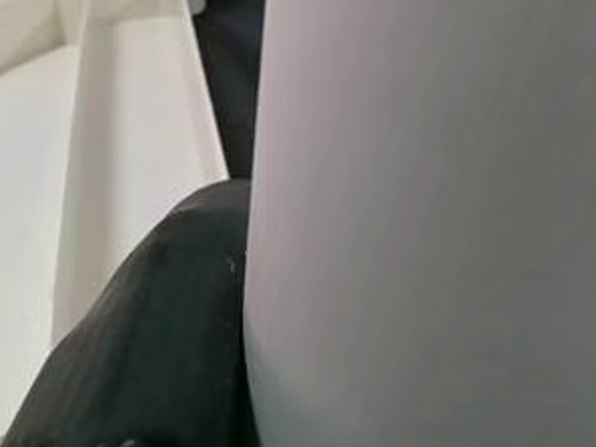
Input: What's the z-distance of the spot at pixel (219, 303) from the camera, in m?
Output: Its depth is about 0.066 m.
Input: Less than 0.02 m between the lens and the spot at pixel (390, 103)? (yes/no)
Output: no
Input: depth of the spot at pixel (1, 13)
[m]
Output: It's about 0.402 m away.
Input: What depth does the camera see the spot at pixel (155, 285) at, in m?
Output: I'd estimate 0.066 m.
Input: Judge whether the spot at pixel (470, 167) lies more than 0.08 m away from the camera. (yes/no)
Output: no
